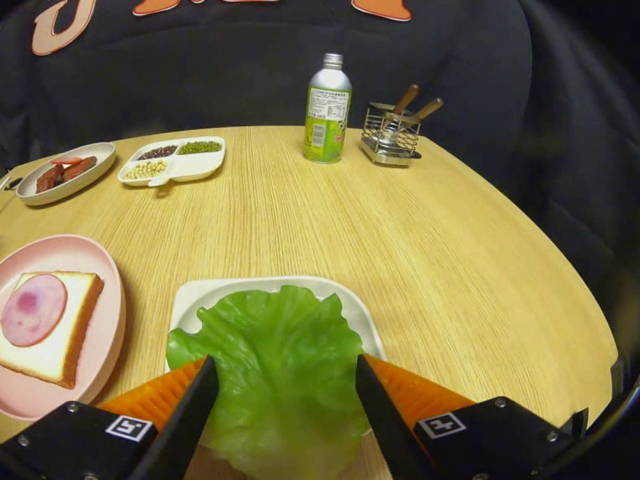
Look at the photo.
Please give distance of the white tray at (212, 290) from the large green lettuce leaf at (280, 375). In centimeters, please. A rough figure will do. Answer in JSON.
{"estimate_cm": 9}
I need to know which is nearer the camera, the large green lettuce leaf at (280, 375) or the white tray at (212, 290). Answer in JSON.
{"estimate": "large green lettuce leaf"}
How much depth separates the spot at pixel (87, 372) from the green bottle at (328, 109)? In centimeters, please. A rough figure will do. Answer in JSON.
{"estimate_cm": 24}
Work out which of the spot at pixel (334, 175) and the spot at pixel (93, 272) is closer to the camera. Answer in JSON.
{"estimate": "spot at pixel (93, 272)"}
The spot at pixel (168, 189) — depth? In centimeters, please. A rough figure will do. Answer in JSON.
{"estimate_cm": 32}
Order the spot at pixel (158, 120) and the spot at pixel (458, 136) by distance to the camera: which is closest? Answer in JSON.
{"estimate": "spot at pixel (158, 120)"}
